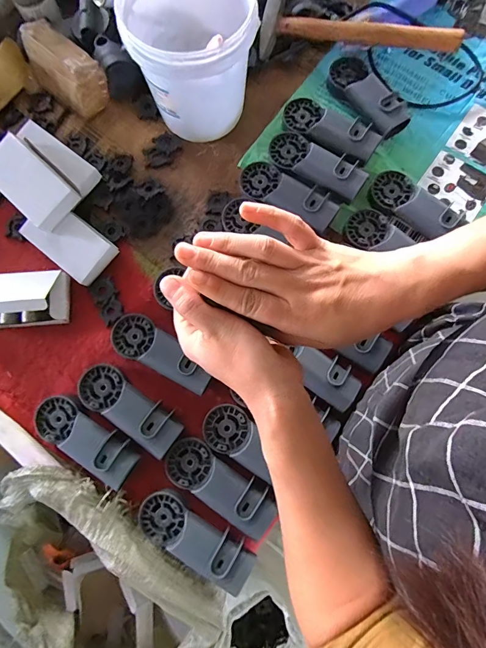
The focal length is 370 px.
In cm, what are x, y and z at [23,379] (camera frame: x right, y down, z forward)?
(-32.9, 8.4, 54.8)

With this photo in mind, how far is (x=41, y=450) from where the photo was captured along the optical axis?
518 millimetres

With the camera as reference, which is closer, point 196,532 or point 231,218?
point 196,532

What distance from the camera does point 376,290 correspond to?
9.92 inches

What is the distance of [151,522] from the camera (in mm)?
493

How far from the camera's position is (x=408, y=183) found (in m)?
0.572

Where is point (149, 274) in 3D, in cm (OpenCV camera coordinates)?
(-14.6, -7.8, 57.2)

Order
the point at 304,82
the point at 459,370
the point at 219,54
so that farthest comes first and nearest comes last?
the point at 304,82 → the point at 219,54 → the point at 459,370

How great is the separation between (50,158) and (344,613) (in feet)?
2.143

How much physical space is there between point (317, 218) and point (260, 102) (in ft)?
0.830

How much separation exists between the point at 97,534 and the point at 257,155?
613mm

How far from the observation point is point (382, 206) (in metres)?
0.570

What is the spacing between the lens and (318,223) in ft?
1.835

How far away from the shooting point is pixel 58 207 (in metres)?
0.541

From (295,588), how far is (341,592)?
34 millimetres

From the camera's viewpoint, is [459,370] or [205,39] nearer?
[459,370]

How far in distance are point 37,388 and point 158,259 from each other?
0.265 m

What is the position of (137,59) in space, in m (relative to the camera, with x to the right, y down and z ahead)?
(-0.136, -0.341, 0.470)

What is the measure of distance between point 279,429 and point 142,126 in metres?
0.579

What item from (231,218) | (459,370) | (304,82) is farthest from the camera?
(304,82)

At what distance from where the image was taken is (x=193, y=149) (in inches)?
24.23

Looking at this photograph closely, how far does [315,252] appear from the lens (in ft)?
0.864
